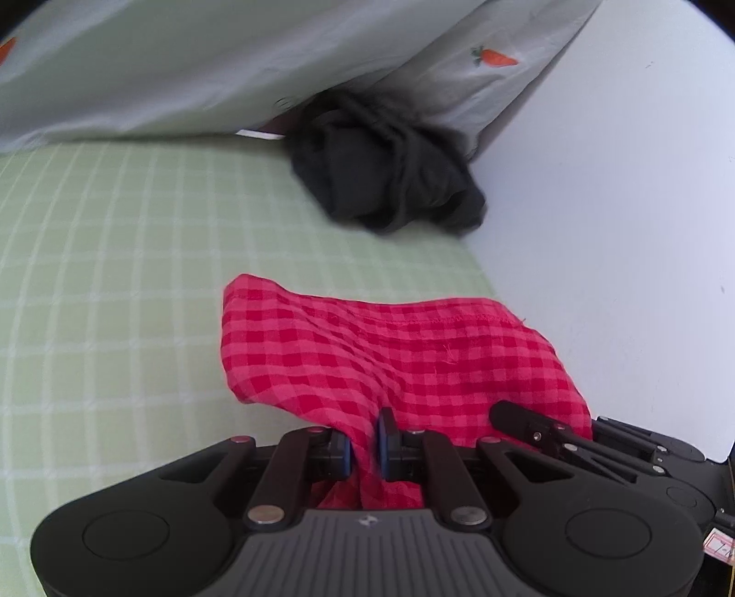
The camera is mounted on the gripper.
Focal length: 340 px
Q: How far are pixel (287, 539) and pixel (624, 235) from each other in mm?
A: 469
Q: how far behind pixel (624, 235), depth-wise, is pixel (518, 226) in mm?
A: 134
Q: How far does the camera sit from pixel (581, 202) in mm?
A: 372
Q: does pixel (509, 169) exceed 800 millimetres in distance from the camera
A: no
